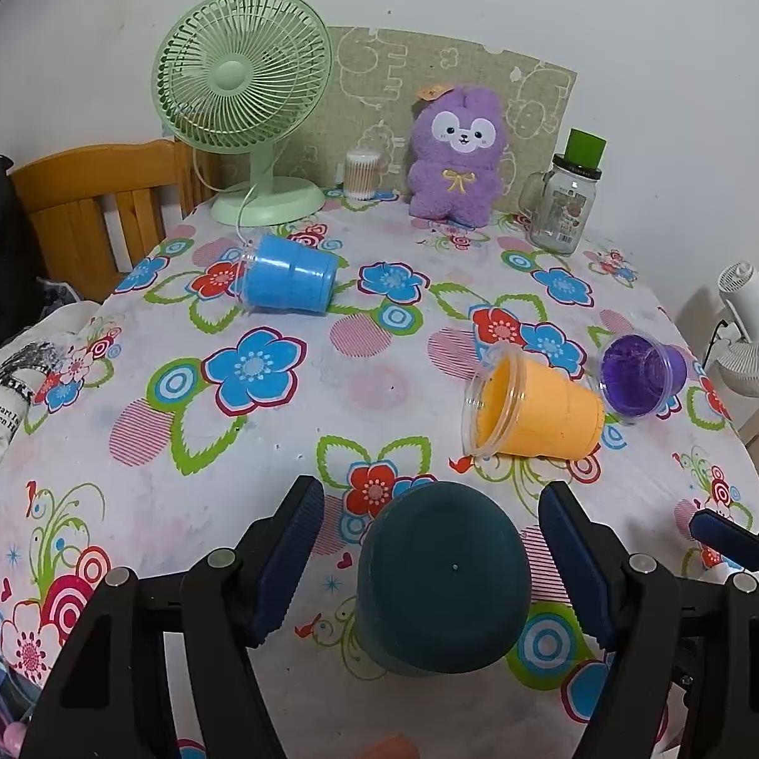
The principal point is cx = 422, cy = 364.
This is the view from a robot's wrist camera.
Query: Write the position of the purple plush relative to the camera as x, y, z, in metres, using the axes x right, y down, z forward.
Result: (0.041, -0.343, 0.458)
